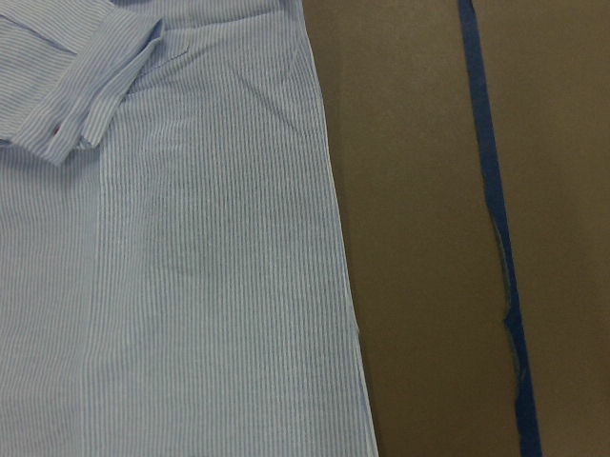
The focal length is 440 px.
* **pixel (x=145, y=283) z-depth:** 25.8 centimetres
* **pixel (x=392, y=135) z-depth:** 26.0 centimetres
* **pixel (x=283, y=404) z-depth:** 23.4 centimetres
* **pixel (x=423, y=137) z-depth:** 25.7 centimetres
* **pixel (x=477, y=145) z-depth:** 25.1 centimetres
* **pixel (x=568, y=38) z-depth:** 25.7 centimetres
